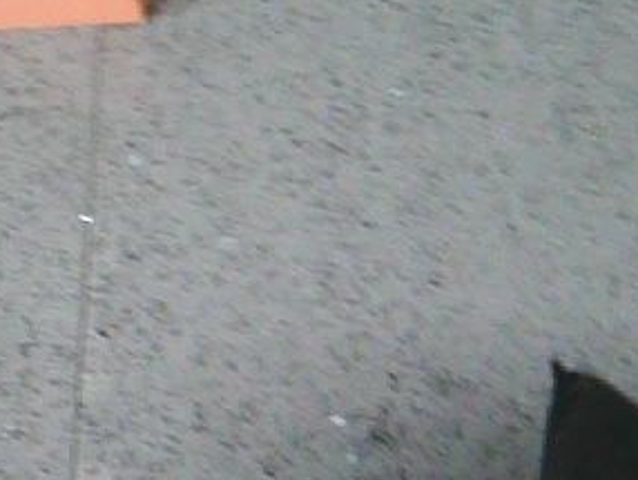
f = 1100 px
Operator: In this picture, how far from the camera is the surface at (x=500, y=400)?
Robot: That's 0.305 metres.
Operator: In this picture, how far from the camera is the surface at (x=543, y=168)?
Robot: That's 0.329 metres.
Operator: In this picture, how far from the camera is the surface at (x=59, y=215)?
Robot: That's 0.330 metres.
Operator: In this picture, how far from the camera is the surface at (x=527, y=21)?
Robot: That's 0.348 metres.
